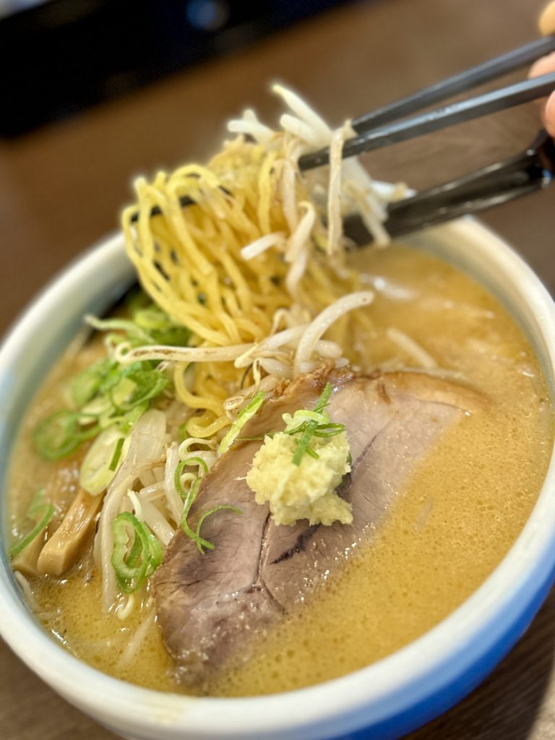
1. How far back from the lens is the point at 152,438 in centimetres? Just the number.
31.8
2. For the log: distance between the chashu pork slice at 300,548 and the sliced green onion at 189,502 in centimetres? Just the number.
3.6
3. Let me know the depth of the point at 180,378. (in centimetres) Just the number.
32.6
